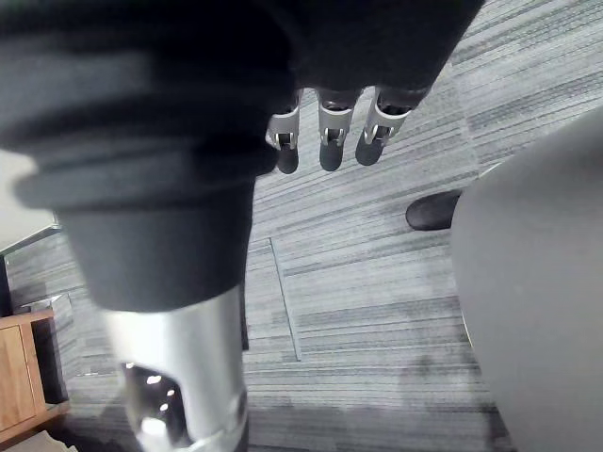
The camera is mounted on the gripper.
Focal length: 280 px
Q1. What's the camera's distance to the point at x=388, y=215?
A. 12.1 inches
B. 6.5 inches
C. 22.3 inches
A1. C.

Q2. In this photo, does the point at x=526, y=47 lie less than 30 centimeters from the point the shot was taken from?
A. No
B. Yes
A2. A.

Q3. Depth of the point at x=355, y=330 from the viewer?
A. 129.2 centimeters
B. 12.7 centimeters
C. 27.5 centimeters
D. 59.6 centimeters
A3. D.

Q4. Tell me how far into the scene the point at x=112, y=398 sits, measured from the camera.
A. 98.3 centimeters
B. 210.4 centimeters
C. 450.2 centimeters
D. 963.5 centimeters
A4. A.

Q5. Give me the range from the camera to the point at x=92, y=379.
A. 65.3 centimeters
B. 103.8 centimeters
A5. B.

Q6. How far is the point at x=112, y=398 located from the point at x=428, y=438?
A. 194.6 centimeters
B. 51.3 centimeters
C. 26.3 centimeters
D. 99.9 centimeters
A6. D.

